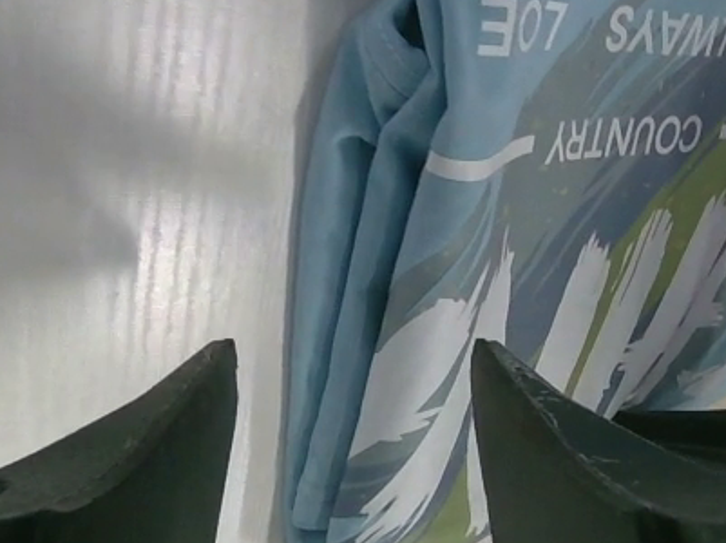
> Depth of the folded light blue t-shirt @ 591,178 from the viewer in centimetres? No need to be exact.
21 centimetres.
